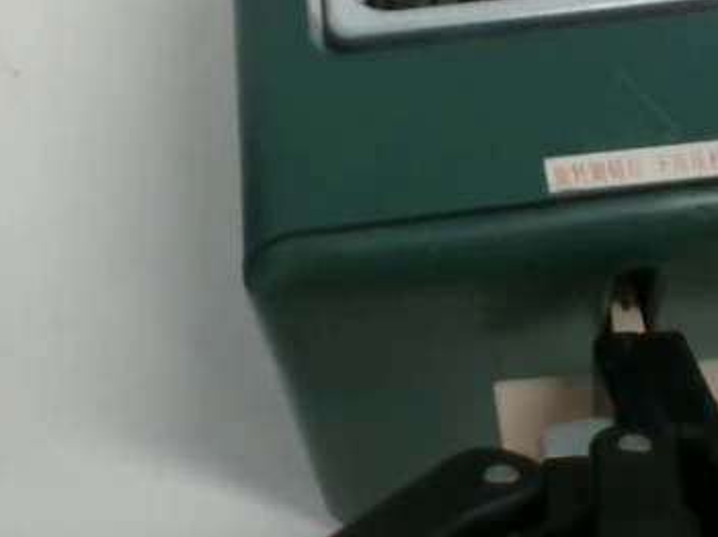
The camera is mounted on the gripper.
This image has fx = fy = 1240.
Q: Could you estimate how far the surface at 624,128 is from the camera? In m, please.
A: 0.195 m
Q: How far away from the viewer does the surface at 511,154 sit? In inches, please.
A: 7.7 in
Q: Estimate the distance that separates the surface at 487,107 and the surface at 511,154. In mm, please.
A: 10 mm
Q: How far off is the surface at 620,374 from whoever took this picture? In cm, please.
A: 17.9 cm
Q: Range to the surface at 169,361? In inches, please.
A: 14.1 in
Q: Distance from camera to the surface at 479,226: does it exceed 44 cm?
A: no
